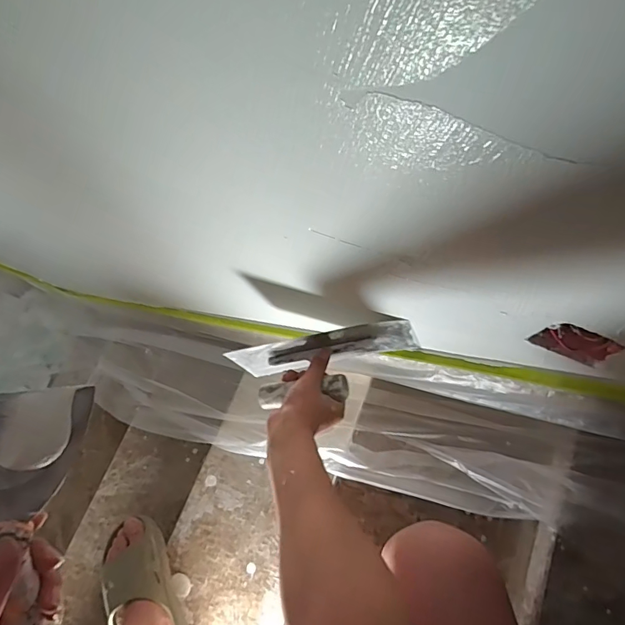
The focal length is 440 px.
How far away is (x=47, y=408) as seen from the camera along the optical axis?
29.8 cm

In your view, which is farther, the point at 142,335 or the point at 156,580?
the point at 142,335

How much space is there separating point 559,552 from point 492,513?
77 millimetres

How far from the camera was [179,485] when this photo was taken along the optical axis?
3.283 ft

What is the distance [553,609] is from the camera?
1.548 feet

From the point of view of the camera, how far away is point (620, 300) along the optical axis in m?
0.349

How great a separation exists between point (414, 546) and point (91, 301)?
48.80 inches

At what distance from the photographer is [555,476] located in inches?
19.67

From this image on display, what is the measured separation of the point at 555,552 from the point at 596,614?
7.0cm

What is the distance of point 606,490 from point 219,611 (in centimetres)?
64.2

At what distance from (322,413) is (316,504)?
0.136 m

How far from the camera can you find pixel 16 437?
29.3cm

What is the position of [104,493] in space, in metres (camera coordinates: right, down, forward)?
(-0.461, 0.401, 0.982)

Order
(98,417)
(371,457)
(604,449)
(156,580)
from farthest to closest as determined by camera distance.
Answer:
(98,417) > (156,580) > (371,457) > (604,449)

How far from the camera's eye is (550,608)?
0.470m

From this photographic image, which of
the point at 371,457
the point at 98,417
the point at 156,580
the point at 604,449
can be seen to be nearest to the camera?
the point at 604,449

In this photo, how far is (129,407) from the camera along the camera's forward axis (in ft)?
3.552

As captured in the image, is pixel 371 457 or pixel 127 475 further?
pixel 127 475

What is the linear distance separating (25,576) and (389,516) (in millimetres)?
476

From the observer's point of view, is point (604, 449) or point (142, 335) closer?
point (604, 449)

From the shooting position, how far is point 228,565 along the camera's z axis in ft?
2.573

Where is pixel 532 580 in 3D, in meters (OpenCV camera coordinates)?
(0.244, 0.297, 0.492)

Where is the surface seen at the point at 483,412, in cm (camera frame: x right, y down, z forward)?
(23.2, 13.5, 59.9)
